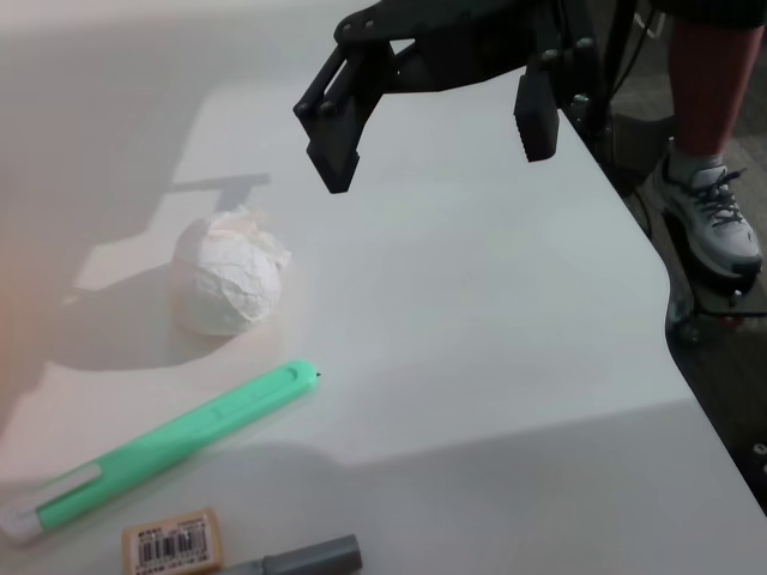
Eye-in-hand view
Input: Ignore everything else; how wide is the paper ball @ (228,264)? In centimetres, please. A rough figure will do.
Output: Approx. 5cm
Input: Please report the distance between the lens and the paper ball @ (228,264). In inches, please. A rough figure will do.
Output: Approx. 12in
